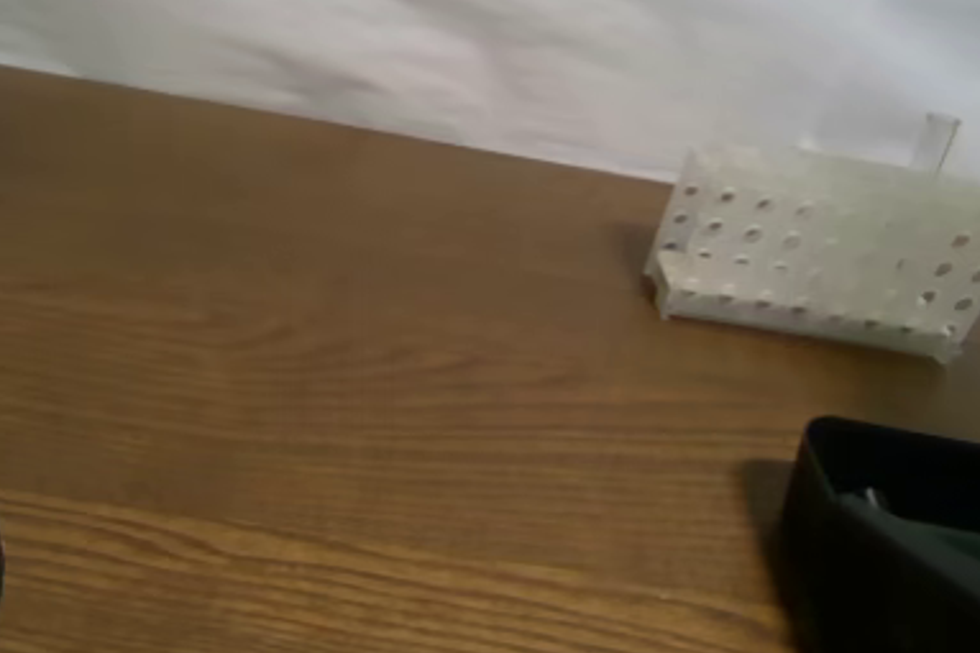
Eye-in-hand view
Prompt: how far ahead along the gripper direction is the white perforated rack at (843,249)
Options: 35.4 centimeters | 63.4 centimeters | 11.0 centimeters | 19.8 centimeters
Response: 35.4 centimeters

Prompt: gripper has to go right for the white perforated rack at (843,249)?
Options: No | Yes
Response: Yes

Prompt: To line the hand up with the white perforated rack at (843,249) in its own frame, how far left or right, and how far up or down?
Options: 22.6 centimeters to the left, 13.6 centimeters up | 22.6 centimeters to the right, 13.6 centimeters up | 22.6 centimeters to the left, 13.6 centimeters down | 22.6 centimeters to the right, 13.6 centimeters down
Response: 22.6 centimeters to the right, 13.6 centimeters down

